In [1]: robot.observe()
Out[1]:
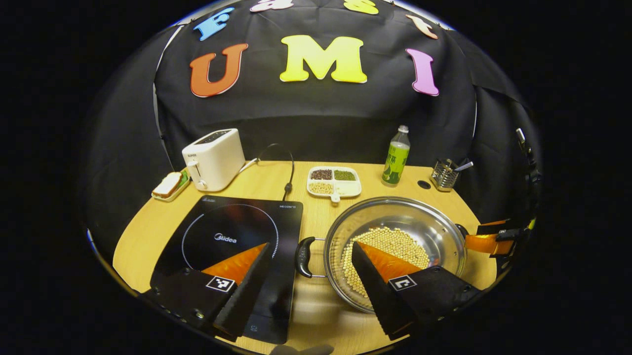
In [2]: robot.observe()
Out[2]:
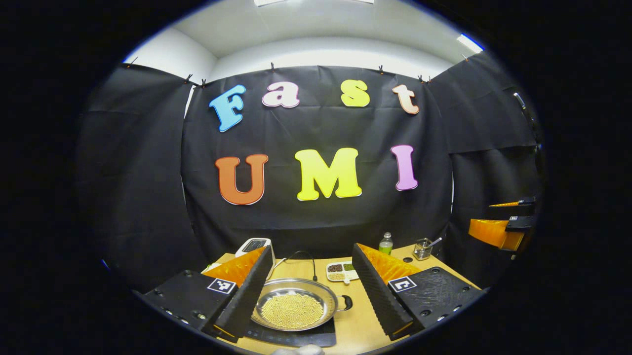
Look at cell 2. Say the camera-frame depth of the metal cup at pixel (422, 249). About 0.574 metres.
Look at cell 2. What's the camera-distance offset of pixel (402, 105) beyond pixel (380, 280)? About 0.806 metres.
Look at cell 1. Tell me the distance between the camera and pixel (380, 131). About 0.615 metres.
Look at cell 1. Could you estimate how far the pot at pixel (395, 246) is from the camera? About 0.249 metres.
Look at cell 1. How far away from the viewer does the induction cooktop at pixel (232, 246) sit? About 0.222 metres.
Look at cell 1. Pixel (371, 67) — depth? About 0.464 metres.
